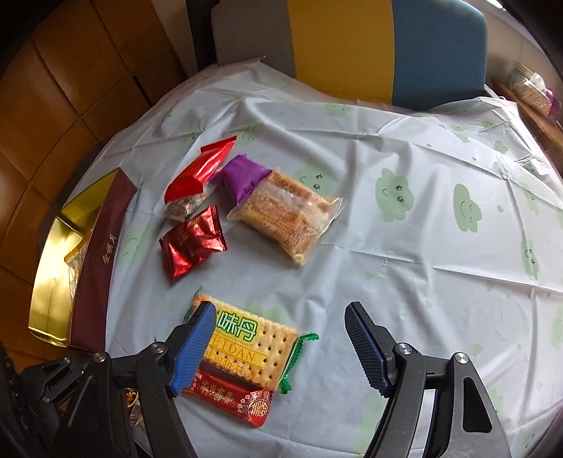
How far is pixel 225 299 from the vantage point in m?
0.176

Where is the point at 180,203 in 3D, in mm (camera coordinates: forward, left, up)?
(212, 107, 46)

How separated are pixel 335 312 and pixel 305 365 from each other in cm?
4.6

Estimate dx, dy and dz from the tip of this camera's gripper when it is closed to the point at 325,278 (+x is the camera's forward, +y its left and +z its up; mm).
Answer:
(41, -36, 10)

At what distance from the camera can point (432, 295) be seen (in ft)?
0.477

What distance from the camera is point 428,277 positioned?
0.501 feet

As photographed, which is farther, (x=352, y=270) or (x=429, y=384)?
(x=352, y=270)

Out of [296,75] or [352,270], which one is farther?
[296,75]

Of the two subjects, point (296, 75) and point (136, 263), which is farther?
point (296, 75)

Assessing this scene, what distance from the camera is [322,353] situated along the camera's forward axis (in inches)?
5.70

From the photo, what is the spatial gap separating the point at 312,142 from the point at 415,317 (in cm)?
22.2

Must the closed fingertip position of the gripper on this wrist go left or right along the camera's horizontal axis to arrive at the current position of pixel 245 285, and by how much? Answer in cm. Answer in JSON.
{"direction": "left", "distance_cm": 3.1}

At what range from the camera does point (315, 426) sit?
0.381 feet

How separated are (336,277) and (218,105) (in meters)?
0.409

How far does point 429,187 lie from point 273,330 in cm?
21.5

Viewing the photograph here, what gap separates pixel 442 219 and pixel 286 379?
0.205m

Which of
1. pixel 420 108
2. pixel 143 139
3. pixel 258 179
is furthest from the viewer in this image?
pixel 420 108

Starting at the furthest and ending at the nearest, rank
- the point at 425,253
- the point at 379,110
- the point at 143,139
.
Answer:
the point at 143,139 → the point at 379,110 → the point at 425,253

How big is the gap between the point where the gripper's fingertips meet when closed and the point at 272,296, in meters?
0.043

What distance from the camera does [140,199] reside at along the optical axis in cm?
26.3

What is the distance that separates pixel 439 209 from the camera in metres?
0.178

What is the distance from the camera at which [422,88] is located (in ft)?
1.558

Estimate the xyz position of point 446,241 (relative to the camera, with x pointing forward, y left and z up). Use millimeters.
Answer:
(162, -159, 5)

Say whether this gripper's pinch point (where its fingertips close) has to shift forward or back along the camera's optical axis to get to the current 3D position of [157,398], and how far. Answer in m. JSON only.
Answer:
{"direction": "back", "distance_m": 0.084}

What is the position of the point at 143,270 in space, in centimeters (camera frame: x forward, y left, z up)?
(20.7, 15.2, -2.7)

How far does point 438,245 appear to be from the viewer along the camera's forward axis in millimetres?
163

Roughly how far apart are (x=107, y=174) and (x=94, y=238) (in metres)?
0.139
